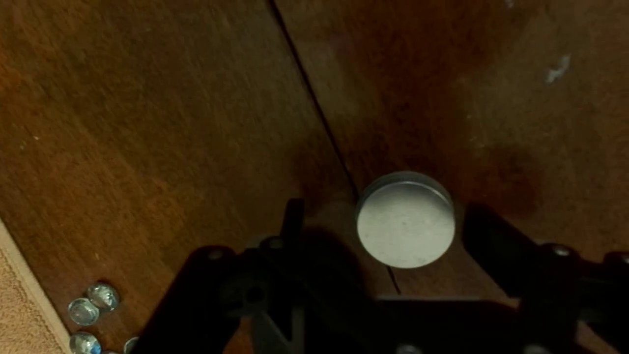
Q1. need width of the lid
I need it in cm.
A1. 4.1

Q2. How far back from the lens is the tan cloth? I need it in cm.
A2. 22.2

